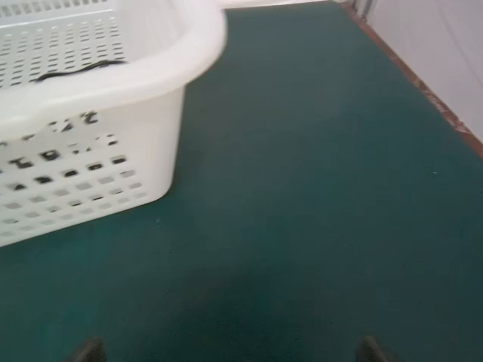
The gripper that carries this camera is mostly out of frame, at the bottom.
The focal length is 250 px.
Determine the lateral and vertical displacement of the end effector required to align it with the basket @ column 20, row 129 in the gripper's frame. Move the gripper 5.4 cm to the left and 7.4 cm up.
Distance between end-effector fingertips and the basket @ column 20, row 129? Close to 9.2 cm.
